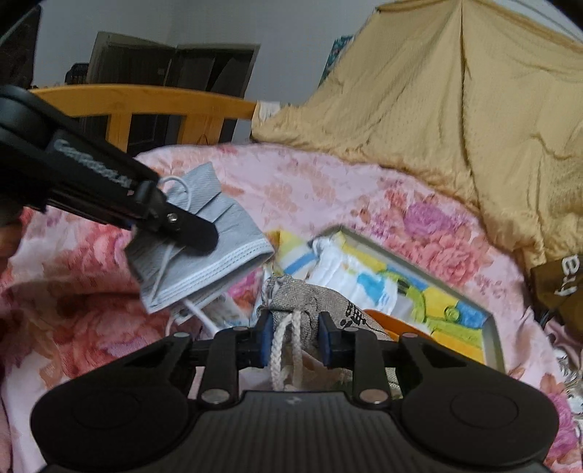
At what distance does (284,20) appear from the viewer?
3.700ft

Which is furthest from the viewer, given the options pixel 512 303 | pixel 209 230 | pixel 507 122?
pixel 507 122

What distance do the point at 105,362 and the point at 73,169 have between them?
178 millimetres

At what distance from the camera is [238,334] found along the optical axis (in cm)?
9.4

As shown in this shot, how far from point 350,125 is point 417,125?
23.0 cm

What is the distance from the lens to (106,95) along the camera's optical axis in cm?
33.5

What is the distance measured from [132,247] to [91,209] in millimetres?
48

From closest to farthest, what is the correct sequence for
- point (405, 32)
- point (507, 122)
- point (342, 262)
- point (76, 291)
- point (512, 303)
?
1. point (76, 291)
2. point (342, 262)
3. point (512, 303)
4. point (507, 122)
5. point (405, 32)

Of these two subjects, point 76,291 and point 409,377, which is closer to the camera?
point 409,377

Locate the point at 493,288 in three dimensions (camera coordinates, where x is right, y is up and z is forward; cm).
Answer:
(45.0, -8.1, 49.1)

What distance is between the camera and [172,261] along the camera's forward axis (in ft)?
0.467

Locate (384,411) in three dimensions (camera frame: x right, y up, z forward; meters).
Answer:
(0.020, -0.036, 0.051)

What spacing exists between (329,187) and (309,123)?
1.244ft

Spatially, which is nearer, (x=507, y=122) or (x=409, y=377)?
(x=409, y=377)

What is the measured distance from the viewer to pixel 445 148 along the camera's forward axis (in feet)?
2.258

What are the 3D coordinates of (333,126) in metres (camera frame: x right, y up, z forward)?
(0.131, 0.433, 0.852)

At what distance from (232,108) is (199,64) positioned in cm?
151.8

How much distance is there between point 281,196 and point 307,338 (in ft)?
1.188

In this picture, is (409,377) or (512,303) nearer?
(409,377)

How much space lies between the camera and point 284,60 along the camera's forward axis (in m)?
1.216

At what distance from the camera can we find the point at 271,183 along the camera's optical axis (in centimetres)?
46.4

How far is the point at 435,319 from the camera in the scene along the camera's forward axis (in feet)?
1.293

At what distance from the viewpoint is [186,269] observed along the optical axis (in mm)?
146
